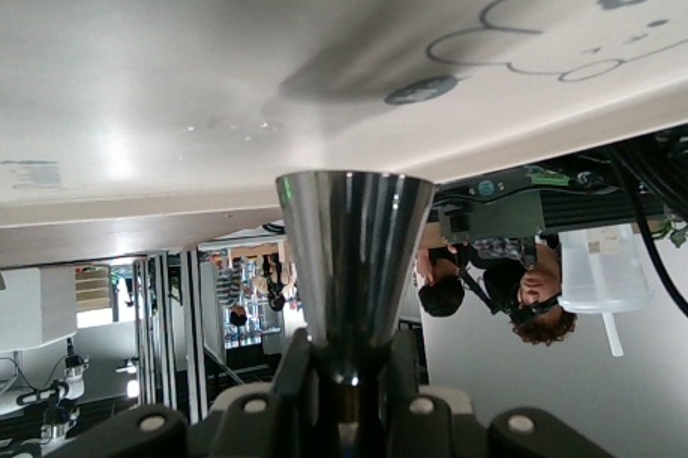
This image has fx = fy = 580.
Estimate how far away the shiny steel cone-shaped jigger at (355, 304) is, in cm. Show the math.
True size: about 4.9 cm
Edge pixels: (355, 172), (355, 385)
Size in pixels = 385 - 172 = 213 px
Distance = focal length * true size / size in pixels = 580 * 4.9 / 213 = 13.3 cm
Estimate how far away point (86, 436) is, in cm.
10.7
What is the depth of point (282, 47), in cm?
11.0
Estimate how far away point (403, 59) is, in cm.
12.6
